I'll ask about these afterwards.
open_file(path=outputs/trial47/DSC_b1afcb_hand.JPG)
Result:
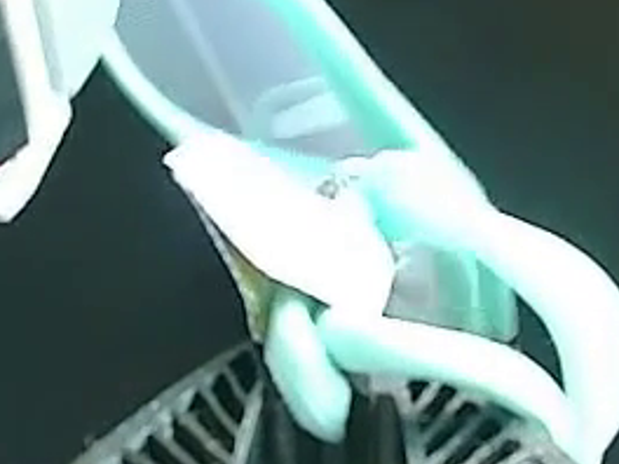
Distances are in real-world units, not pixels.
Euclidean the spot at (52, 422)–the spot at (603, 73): 30.2 cm
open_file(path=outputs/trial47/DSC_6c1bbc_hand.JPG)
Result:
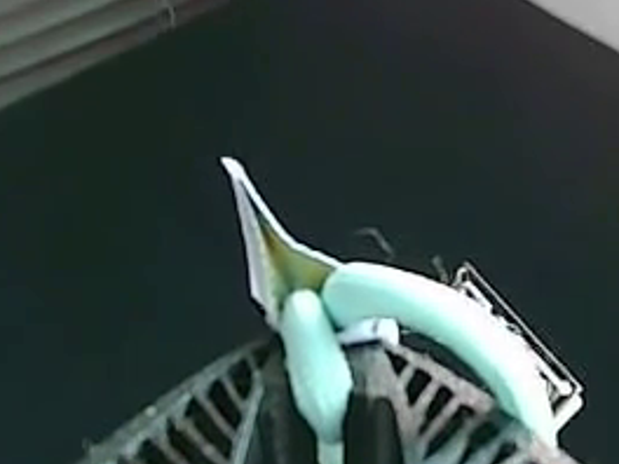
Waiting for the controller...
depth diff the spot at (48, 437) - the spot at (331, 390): 42.5 cm
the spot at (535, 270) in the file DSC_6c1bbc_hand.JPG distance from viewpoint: 59.1 cm
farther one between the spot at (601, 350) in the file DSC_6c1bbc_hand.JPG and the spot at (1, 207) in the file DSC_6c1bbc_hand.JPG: the spot at (1, 207) in the file DSC_6c1bbc_hand.JPG
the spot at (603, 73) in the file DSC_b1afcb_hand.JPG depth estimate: 51.6 cm
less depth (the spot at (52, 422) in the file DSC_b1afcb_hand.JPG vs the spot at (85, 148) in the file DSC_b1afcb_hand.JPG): the spot at (52, 422) in the file DSC_b1afcb_hand.JPG
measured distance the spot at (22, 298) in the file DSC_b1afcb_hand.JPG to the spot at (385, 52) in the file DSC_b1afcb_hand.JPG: 21.6 cm
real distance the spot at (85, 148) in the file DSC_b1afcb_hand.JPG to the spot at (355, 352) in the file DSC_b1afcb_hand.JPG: 43.4 cm
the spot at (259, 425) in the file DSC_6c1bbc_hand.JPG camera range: 12.2 cm
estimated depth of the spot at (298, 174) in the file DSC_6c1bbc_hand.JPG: 68.3 cm
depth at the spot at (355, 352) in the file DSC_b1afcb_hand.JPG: 12.3 cm
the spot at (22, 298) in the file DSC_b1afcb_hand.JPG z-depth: 48.9 cm
